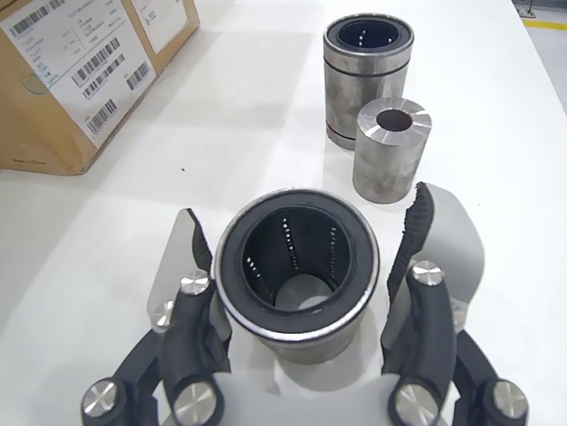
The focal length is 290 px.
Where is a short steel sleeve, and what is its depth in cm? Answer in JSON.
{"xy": [391, 151], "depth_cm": 14.4}
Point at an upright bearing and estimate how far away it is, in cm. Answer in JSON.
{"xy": [296, 274], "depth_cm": 14.6}
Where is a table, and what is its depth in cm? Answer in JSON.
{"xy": [244, 45], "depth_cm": 30.7}
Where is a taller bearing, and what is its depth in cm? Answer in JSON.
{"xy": [367, 75], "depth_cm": 15.9}
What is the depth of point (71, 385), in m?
0.131
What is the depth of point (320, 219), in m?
0.108
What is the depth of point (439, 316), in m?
0.075
